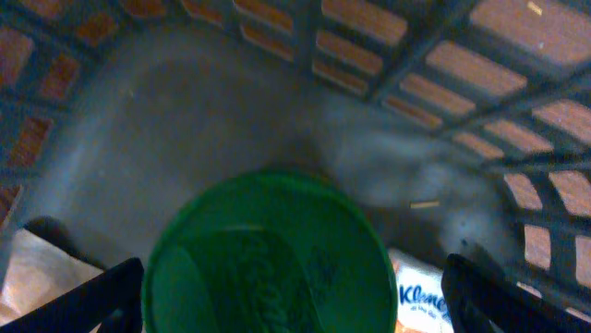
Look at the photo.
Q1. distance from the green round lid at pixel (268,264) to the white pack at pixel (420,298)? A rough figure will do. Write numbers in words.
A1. Nine centimetres.

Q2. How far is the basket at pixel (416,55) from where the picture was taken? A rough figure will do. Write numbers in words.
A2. Nine centimetres.

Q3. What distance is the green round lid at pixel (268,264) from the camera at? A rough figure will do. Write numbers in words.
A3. Seven centimetres.

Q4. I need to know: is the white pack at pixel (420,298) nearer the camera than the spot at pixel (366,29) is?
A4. No.

